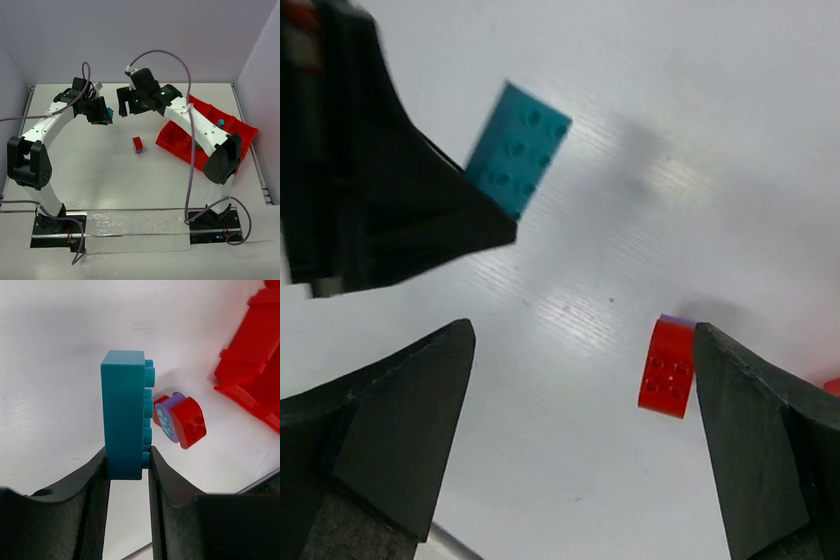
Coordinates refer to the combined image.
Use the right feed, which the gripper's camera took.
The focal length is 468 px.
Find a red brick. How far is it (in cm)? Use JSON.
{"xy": [667, 367], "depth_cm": 29.1}
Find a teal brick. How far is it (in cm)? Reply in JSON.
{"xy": [517, 148], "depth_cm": 20.8}
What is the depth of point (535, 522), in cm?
41.1
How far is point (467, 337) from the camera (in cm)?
14.5
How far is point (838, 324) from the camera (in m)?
0.332
